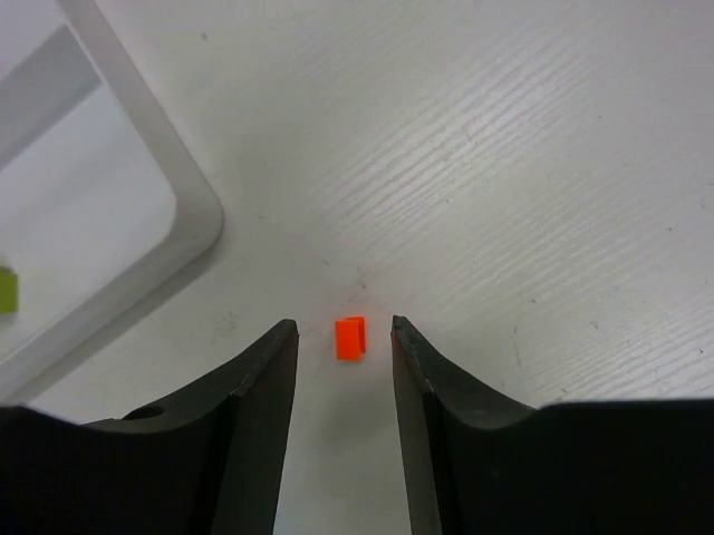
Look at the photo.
- Which direction and how far sideways to align the fingertips with the white tray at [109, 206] (centimeters)?
= 11.4 left
- Looking down the gripper's axis, how far ahead of the tips is the white tray (centimeters)? Just the number.
= 7.8
